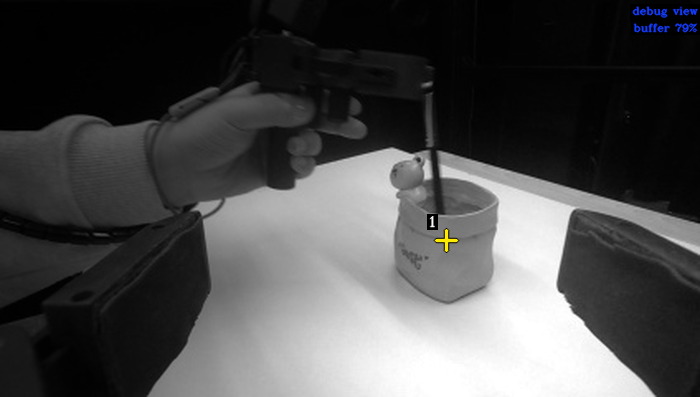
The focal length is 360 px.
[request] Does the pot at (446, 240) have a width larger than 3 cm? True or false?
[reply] True
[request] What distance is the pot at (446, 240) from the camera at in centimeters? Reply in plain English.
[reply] The range from the camera to the pot at (446, 240) is 25.9 cm.
